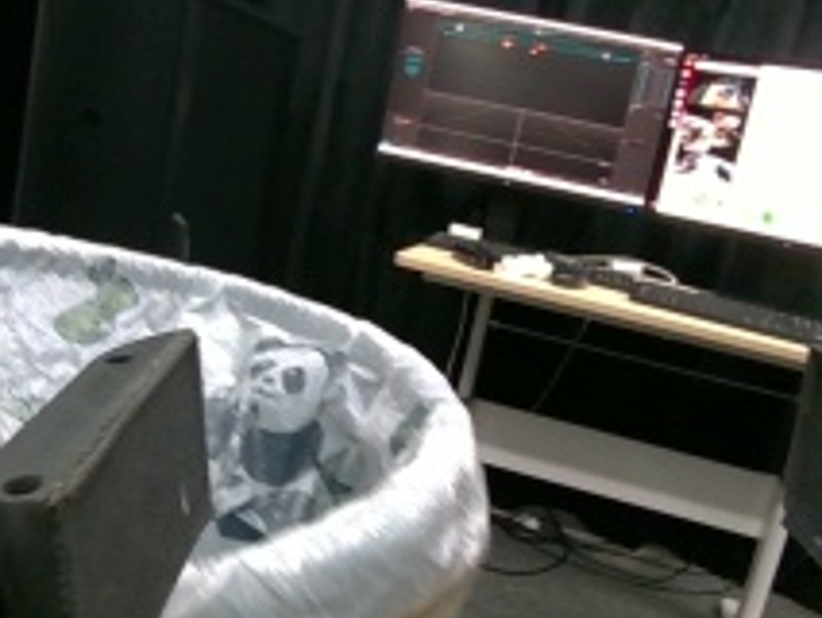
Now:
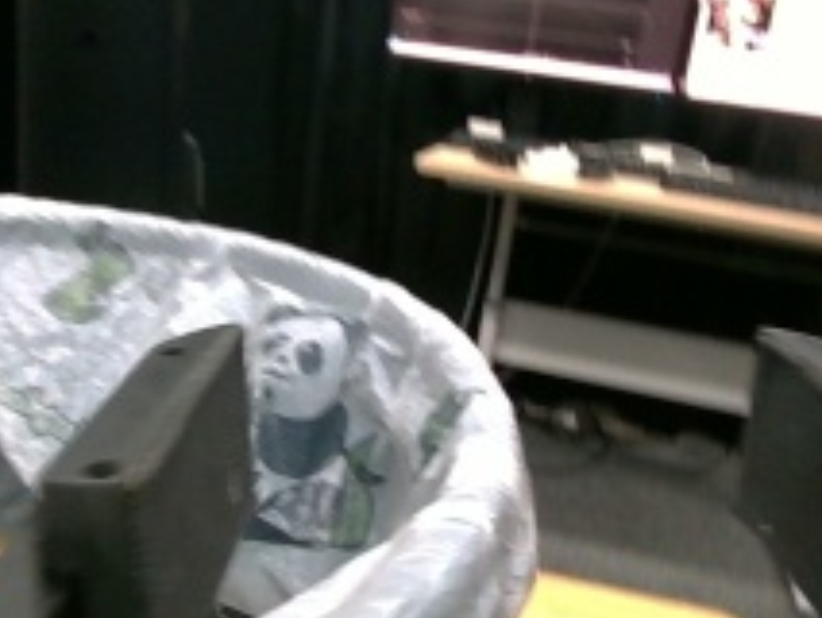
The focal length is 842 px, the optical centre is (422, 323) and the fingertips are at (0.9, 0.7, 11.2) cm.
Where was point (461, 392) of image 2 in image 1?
[428, 401]
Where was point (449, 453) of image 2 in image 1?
[416, 444]
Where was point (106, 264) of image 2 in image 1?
[112, 295]
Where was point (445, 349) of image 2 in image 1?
[414, 372]
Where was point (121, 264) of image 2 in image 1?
[126, 296]
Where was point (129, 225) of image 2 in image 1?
[136, 263]
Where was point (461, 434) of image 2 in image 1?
[428, 429]
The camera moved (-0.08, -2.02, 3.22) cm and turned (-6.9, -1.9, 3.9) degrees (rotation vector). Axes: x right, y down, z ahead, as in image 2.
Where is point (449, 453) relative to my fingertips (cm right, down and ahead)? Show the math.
In image 1: (416, 444)
Lens distortion: small
With the camera's turn undone = (416, 444) rotated by (6.9, 1.9, -3.9) degrees = (449, 341)
Parallax in y = 341 - 453 = -112 px
Pixels from centre = 341 - 323 = 18 px
Depth = (focal length * move down - pixels from centre * move ahead) / parallax = (842 * (-2.02) - 18 * 3.22) / (-112) = (-1700.84 - 57.96) / (-112) = -1758.8 / (-112) = 15.7 cm
Right of the camera = (x - centre x) * depth / focal length = (449 - 422) * 15.7 / 842 = 0.5 cm
Down from the camera = (y - centre y) * depth / focal length = (453 - 323) * 15.7 / 842 = 2.4 cm
From the fingertips = (right, down, depth) - fingertips = (0.5, 2.4, 15.7) - (0.9, 0.7, 11.2) = (-0.4, 1.7, 4.5) cm
If I closed now, would that point be between the fingertips? no
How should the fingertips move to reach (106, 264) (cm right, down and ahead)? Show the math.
In image 1: (112, 295)
Lens distortion: small
With the camera's turn undone = (112, 295) rotated by (6.9, 1.9, -3.9) degrees = (136, 214)
Parallax in y = 214 - 264 = -50 px
Pixels from centre = 214 - 323 = -109 px
Depth = (focal length * move down - pixels from centre * move ahead) / parallax = (842 * (-2.02) - (-109) * 3.22) / (-50) = (-1700.84 - (-350.98)) / (-50) = -1349.86 / (-50) = 27.0 cm
Right of the camera = (x - centre x) * depth / focal length = (106 - 422) * 27.0 / 842 = -10.1 cm
Down from the camera = (y - centre y) * depth / focal length = (264 - 323) * 27.0 / 842 = -1.9 cm
From the fingertips = (right, down, depth) - fingertips = (-10.1, -1.9, 27.0) - (0.9, 0.7, 11.2) = (-11.0, -2.6, 15.8) cm
If I closed now, would that point be between the fingertips? no
